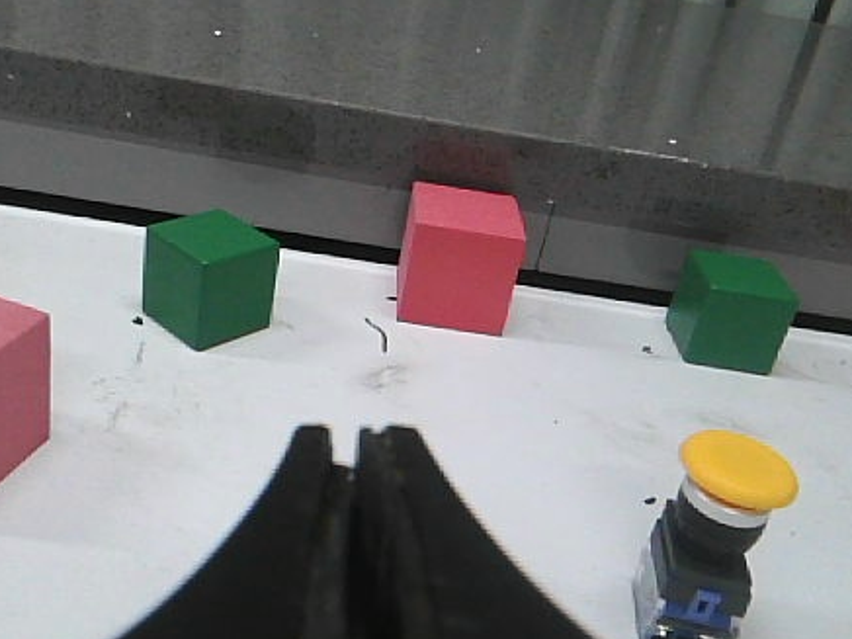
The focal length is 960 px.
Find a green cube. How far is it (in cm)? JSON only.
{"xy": [212, 270], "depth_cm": 44.8}
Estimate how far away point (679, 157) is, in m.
0.548
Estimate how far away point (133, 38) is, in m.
0.591
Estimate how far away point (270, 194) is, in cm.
57.2
